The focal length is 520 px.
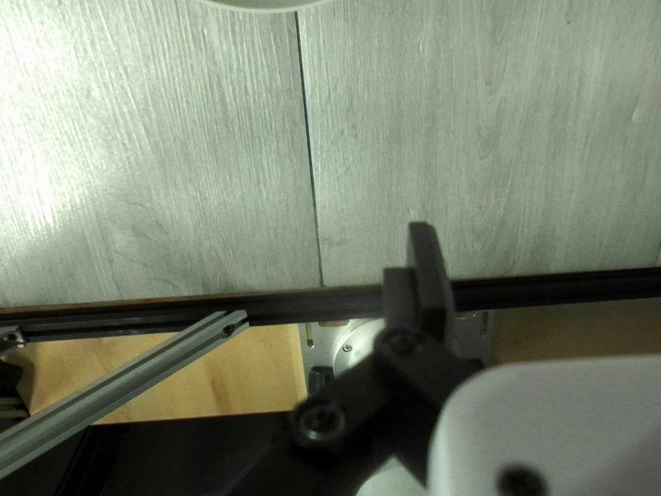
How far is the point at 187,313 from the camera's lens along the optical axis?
48.0cm

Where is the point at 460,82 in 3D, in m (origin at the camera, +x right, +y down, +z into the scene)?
(0.097, -0.123, 0.381)

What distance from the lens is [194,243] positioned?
1.504 feet

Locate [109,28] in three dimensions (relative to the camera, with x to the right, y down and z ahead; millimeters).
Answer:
(-150, -150, 368)

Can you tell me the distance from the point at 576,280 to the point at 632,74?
0.605 feet

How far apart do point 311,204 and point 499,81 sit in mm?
176

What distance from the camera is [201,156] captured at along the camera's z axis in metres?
0.417

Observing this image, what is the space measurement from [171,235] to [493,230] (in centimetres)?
27.6

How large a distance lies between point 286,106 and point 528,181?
0.673 feet

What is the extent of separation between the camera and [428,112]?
394 mm

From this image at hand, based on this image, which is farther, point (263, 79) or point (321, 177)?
point (321, 177)

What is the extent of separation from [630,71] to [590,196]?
104mm

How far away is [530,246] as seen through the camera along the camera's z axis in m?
0.456

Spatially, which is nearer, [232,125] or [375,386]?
[375,386]

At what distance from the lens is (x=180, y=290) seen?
485 mm

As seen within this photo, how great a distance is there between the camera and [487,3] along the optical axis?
35.2 centimetres

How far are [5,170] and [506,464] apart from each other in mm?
458

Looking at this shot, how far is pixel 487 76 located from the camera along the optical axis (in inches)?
14.89

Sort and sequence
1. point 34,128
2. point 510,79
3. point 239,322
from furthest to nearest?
point 239,322, point 34,128, point 510,79

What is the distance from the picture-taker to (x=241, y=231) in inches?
17.79

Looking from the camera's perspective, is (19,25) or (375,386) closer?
(375,386)

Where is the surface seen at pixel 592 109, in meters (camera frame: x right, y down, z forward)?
(0.202, -0.107, 0.389)

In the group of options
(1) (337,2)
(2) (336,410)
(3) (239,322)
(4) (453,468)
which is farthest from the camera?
(3) (239,322)
